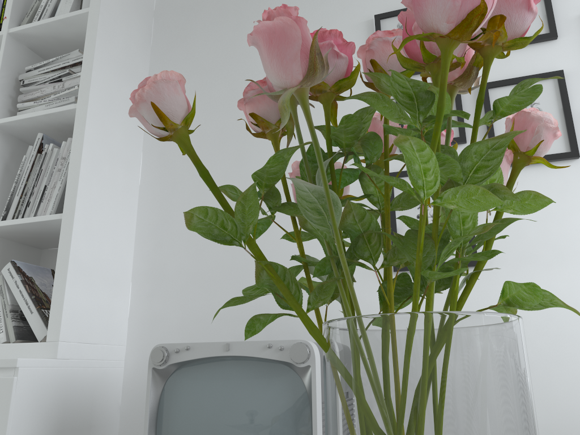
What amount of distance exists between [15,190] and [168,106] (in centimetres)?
149

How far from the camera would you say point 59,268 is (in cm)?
147

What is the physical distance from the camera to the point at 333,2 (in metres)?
1.80

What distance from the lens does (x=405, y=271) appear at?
1.44 m

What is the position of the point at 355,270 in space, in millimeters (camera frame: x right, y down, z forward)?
(198, 159, 1504)

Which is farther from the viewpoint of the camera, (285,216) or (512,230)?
(285,216)

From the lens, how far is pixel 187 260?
5.56ft

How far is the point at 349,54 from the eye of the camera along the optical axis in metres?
0.48

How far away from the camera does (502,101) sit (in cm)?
40

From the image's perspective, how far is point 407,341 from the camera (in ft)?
1.14

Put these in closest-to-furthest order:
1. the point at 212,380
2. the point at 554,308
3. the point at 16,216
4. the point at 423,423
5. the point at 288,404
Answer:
the point at 423,423 → the point at 288,404 → the point at 212,380 → the point at 554,308 → the point at 16,216

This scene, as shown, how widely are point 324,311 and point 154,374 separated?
532mm

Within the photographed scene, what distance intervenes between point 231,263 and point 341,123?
1.25 m

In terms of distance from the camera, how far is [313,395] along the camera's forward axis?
1.06 meters

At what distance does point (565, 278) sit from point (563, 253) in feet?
0.22

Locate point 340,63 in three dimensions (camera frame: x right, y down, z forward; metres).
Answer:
(0.05, -0.14, 0.46)

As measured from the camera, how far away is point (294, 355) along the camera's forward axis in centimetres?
108

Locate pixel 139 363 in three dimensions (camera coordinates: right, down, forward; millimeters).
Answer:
(-492, 479, 1643)

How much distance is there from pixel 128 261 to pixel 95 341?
11.9 inches

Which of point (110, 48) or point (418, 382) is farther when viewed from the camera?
point (110, 48)

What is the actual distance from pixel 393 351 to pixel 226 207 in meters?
0.18

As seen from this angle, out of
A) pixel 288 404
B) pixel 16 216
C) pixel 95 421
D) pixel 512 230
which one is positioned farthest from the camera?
pixel 16 216

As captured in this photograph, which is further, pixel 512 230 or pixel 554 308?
pixel 512 230
